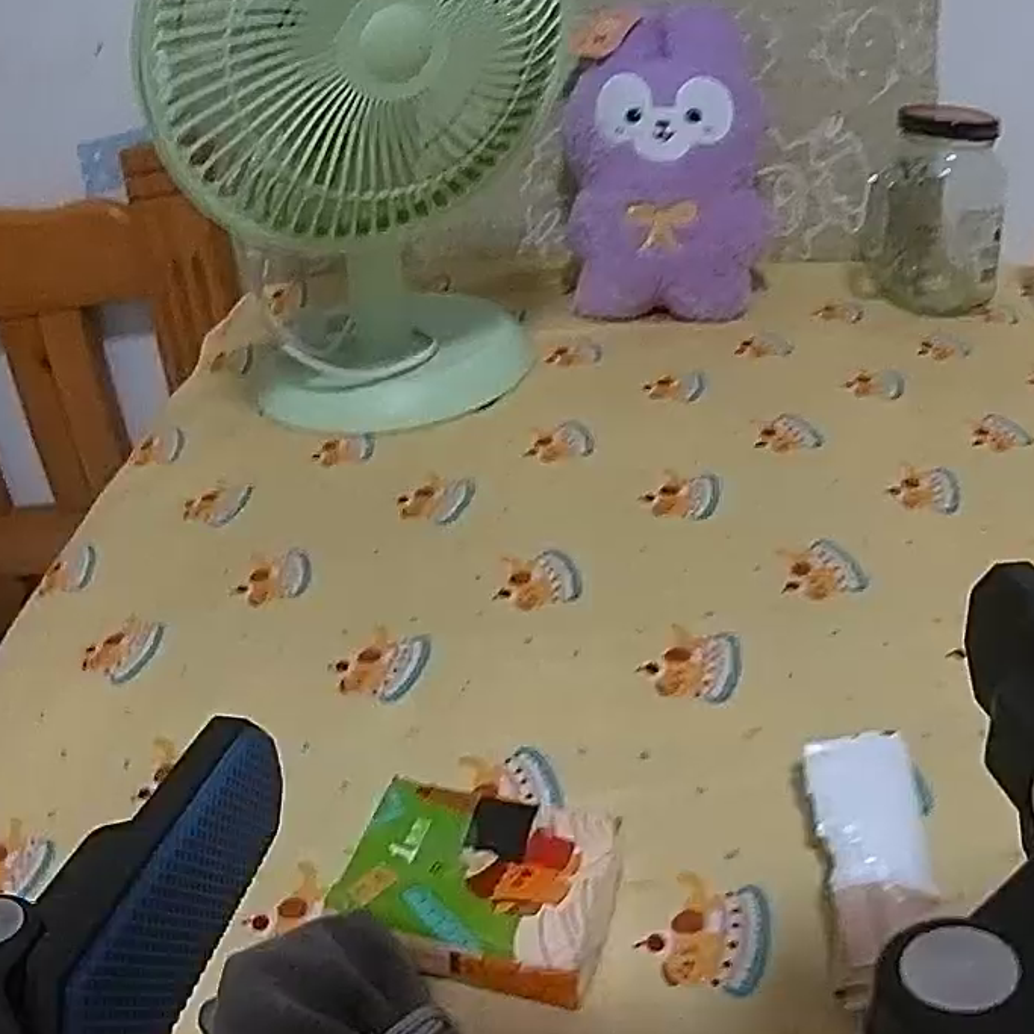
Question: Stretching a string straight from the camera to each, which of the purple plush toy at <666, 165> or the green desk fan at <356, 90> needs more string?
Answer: the purple plush toy

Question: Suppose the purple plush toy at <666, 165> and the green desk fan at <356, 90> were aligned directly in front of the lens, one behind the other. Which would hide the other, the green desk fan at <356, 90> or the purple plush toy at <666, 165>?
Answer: the green desk fan

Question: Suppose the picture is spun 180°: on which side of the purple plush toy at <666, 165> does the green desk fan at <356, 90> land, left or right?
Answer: right

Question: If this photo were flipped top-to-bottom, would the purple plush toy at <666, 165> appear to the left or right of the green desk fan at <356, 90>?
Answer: right

